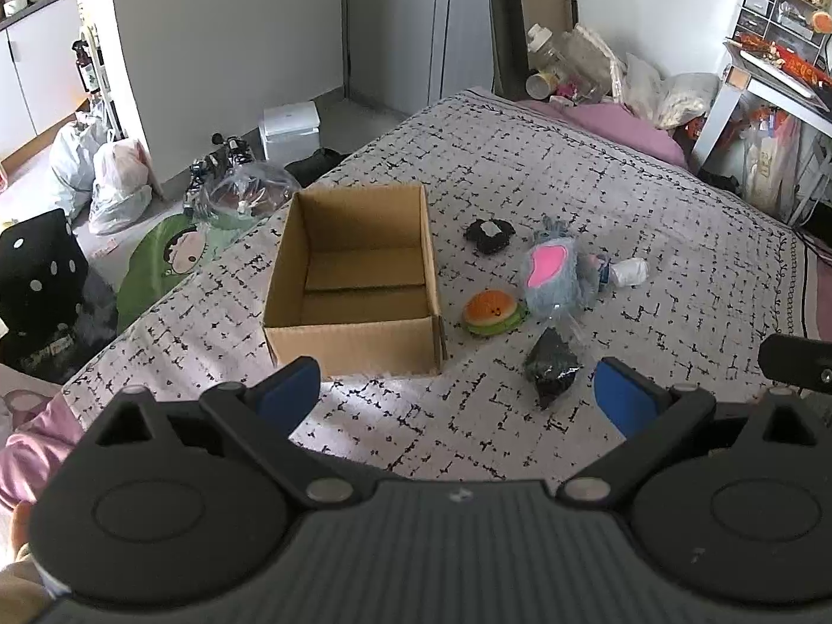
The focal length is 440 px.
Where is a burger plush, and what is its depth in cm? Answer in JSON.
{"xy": [492, 313], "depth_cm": 44.8}
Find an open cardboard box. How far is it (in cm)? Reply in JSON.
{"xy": [354, 283], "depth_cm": 49.7}
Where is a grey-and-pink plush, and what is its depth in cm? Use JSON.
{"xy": [553, 276], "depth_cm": 43.3}
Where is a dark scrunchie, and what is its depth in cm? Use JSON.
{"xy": [488, 235], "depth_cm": 55.3}
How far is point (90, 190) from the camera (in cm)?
111.2
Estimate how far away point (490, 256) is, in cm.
55.0
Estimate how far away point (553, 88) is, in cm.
96.3
